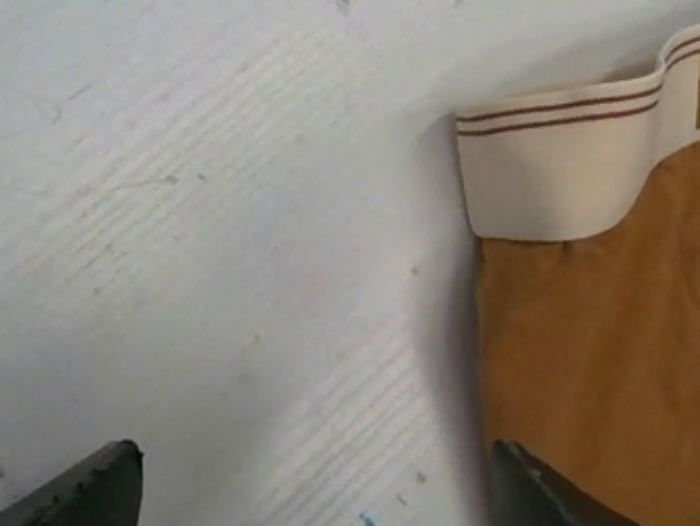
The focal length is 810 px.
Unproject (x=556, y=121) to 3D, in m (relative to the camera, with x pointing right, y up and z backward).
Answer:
(0.050, 0.034, -0.199)

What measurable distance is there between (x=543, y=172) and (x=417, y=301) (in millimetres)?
46

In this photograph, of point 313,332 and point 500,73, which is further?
point 500,73

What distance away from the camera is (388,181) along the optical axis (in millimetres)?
213

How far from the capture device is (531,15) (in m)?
0.234

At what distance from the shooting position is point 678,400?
23.8cm

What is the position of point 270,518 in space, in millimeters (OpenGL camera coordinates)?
(-20, -63, -194)

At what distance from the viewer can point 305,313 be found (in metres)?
0.202

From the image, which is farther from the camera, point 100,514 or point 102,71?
point 102,71

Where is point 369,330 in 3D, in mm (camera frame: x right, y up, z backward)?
(5, -18, -208)

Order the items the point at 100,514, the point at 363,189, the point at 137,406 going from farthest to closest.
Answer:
the point at 363,189
the point at 137,406
the point at 100,514

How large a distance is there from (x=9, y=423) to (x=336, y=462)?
7.8 centimetres

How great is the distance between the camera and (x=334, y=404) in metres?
0.203

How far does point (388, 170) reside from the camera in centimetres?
21.4

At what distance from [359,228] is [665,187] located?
0.099 m

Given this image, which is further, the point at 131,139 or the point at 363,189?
the point at 363,189

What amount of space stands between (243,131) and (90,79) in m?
0.037

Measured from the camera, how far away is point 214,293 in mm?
194

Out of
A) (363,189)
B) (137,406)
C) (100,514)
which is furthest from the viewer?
(363,189)

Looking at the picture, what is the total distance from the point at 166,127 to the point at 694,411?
17.4cm

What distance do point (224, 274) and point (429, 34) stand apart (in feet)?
0.283

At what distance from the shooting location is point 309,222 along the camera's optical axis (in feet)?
0.671

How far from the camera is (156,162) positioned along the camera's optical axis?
0.191 metres
